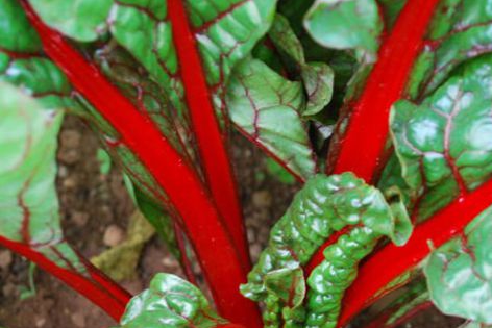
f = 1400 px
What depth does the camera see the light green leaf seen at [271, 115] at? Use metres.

0.577 m

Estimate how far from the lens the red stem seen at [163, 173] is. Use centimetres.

57.7 cm

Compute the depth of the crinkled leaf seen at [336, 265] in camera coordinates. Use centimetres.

55.8 cm

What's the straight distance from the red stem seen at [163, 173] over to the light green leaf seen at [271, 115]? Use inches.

2.0 in

